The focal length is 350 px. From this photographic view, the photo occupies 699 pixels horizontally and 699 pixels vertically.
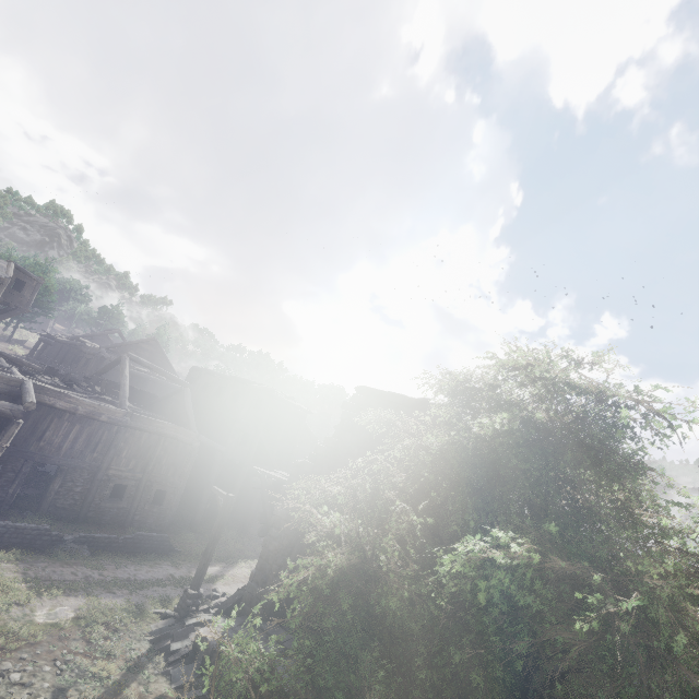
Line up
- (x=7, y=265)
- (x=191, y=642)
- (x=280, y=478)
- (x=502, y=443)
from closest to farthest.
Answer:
(x=502, y=443) → (x=191, y=642) → (x=280, y=478) → (x=7, y=265)

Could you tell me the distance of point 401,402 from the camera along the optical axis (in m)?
13.8

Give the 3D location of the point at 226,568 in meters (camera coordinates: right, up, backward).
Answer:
(-6.81, -12.14, -19.38)

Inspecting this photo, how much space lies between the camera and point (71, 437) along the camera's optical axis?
17.7 m

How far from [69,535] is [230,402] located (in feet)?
41.0

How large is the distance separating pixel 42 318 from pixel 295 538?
76.8 meters

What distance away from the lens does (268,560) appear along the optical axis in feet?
45.7

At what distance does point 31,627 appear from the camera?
10.1 m

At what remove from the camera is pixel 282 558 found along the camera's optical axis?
1374cm

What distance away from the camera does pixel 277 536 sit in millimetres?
14141

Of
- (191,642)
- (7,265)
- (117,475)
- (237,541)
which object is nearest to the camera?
(191,642)

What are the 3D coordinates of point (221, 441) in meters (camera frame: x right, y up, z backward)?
(-9.45, -6.80, -25.73)

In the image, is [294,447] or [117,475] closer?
[117,475]

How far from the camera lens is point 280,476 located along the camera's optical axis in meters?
16.0

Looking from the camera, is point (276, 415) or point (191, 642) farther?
point (276, 415)

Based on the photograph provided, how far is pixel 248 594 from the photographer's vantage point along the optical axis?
1378cm

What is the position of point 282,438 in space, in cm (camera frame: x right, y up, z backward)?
(-618, -819, -3216)

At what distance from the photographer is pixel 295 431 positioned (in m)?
33.6

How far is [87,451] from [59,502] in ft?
8.49

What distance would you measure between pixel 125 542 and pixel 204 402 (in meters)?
12.9

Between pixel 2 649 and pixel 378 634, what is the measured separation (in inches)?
421

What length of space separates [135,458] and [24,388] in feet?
22.3

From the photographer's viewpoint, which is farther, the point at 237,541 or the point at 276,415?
the point at 276,415
